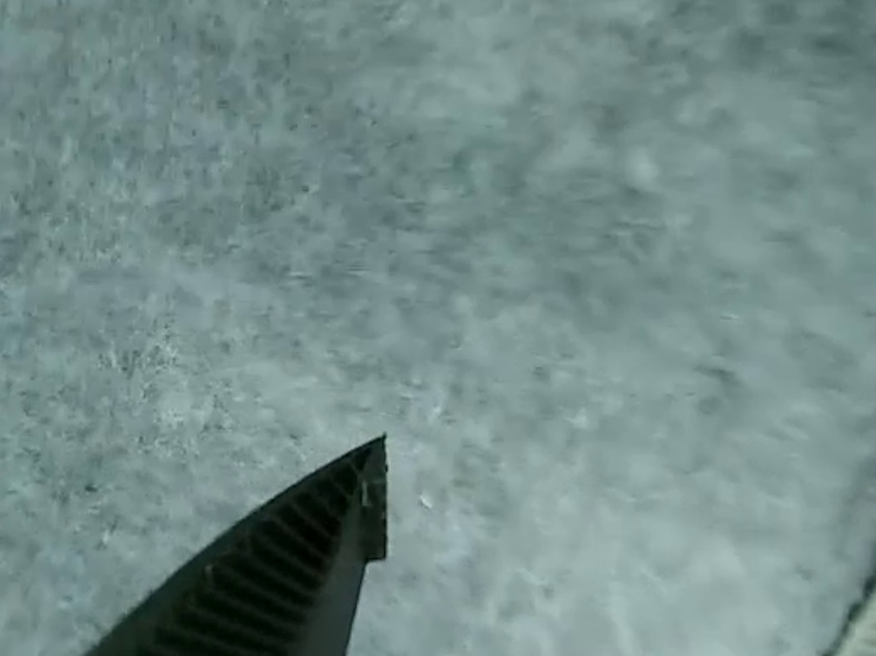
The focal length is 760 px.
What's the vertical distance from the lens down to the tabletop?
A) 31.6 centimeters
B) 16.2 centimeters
B) 16.2 centimeters
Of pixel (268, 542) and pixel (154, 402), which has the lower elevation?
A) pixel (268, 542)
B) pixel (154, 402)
B) pixel (154, 402)
